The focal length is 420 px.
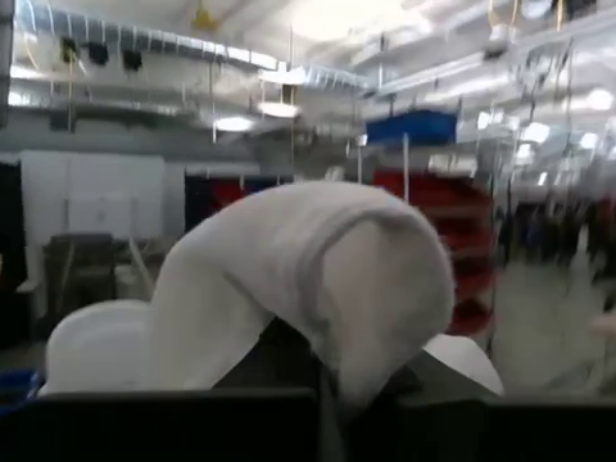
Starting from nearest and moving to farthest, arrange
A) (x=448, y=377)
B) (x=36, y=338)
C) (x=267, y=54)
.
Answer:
(x=448, y=377), (x=36, y=338), (x=267, y=54)

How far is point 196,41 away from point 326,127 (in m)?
1.812

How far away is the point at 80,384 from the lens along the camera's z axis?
116.7cm

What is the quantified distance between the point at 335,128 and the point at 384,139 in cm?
212.6

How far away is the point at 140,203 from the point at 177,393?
16.753 feet

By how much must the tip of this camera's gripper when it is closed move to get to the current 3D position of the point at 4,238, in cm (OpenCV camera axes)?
(-269.4, 4.3, 340.0)

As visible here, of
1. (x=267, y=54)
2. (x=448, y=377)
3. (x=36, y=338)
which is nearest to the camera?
(x=448, y=377)

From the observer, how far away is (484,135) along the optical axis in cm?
438.1

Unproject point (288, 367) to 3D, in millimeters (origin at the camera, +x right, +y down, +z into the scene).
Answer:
(-3, 21, 64)

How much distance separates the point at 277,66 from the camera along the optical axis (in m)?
4.319

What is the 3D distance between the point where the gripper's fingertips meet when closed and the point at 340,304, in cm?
3.5

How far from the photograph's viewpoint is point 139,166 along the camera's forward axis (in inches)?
190.36

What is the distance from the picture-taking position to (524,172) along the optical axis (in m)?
4.360

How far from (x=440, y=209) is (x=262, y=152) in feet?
8.977

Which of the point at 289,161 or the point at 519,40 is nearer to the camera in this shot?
the point at 519,40

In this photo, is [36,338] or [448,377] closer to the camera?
[448,377]

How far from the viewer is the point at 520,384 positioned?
2.813 m

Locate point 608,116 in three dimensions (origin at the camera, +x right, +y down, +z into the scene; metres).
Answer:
(2.851, -1.091, 4.087)

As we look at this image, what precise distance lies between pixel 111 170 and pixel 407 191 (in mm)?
3469

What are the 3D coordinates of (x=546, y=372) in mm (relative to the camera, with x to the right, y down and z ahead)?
(1632, 975, 2926)

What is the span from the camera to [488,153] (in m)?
4.390

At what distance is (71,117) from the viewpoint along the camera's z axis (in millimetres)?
4579

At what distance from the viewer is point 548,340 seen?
336.1cm

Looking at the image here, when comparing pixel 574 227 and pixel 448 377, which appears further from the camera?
pixel 574 227

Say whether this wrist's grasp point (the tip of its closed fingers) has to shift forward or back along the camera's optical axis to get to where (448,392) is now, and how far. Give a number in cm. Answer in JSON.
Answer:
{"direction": "back", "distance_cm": 5.1}

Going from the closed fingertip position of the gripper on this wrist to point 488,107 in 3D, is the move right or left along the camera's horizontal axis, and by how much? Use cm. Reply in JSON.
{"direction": "right", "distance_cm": 183.0}

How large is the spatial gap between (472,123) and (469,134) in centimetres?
10.8
